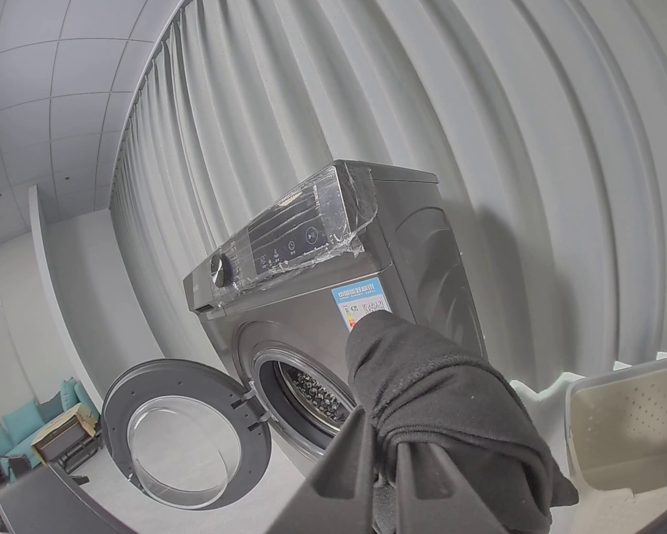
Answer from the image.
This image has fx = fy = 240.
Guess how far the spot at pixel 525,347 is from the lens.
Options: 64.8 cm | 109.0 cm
64.8 cm
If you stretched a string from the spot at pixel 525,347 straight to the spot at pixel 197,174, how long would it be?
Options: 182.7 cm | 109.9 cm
182.7 cm
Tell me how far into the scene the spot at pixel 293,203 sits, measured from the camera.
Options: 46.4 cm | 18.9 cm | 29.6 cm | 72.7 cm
29.6 cm
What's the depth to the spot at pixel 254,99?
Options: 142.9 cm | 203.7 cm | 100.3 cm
100.3 cm
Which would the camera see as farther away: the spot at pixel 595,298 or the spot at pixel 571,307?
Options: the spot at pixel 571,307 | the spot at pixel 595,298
the spot at pixel 571,307
